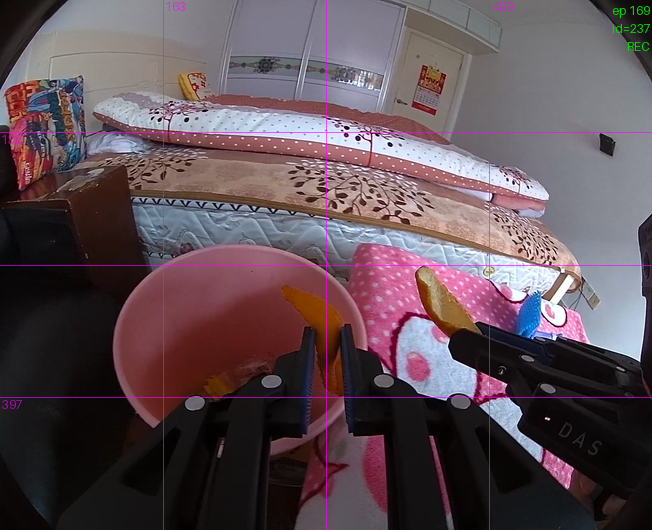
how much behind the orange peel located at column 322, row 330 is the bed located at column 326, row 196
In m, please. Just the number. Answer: 0.396
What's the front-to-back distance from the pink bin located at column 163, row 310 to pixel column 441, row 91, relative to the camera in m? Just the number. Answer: 2.309
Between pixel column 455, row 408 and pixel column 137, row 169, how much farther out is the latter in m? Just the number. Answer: 0.424
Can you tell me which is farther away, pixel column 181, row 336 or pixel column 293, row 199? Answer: pixel column 293, row 199
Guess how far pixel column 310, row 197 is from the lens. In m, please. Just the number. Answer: 0.501
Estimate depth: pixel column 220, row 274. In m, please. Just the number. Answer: 0.276
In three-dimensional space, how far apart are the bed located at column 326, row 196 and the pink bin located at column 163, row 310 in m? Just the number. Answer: 0.398
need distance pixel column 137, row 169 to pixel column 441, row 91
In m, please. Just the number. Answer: 3.636
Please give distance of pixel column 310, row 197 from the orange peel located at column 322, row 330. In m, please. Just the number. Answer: 0.417
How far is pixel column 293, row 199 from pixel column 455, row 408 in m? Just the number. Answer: 0.480
